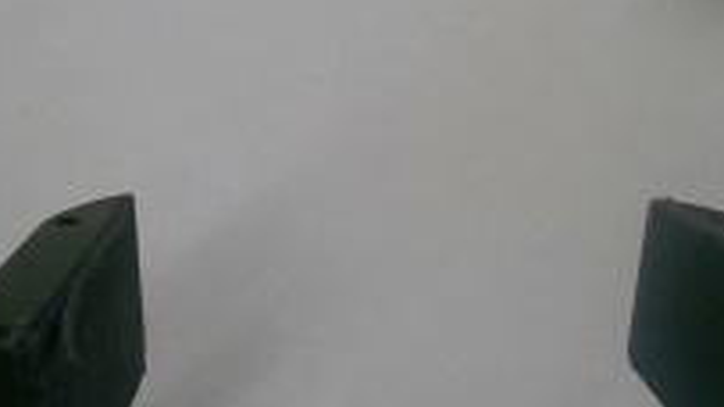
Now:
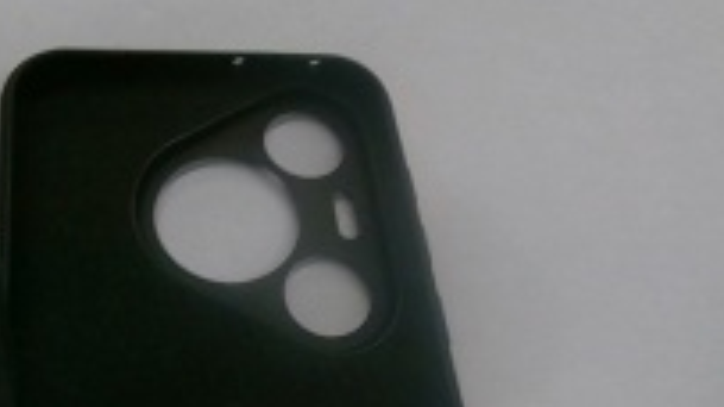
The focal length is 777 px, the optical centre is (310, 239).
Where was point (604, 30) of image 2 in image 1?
out of view
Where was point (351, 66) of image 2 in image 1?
out of view
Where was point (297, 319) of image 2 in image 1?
out of view
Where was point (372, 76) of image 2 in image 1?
out of view
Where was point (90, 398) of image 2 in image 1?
out of view
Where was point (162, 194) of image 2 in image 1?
out of view
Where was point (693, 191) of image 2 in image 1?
out of view
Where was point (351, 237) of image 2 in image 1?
out of view
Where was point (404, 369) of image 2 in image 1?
out of view
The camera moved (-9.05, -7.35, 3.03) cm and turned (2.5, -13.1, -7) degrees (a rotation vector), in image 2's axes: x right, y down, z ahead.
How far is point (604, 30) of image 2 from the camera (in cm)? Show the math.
In image 1: out of view, so can't triangulate
Estimated depth: about 21.4 cm
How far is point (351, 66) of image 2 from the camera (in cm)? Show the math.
In image 1: out of view, so can't triangulate
Estimated depth: about 17.8 cm
